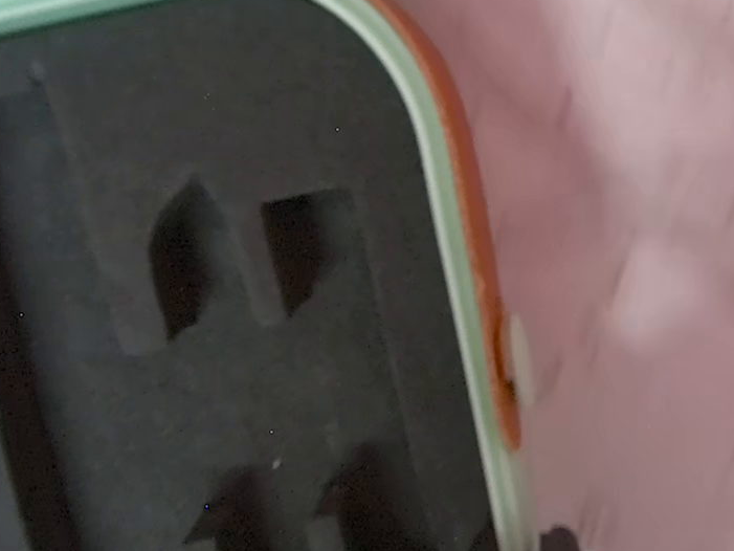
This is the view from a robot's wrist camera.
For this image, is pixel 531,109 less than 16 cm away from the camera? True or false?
True.
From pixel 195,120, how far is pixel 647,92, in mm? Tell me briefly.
The distance from pixel 195,120 to pixel 647,92 is 57 mm.
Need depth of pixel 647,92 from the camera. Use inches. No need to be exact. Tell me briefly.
Pixel 647,92 has a depth from the camera of 3 in.
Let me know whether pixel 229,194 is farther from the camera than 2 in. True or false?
True.
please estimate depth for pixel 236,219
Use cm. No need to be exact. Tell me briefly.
Along the camera's viewing axis, pixel 236,219 is 9 cm out.
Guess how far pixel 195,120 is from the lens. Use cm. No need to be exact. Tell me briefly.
The camera is separated from pixel 195,120 by 9 cm.
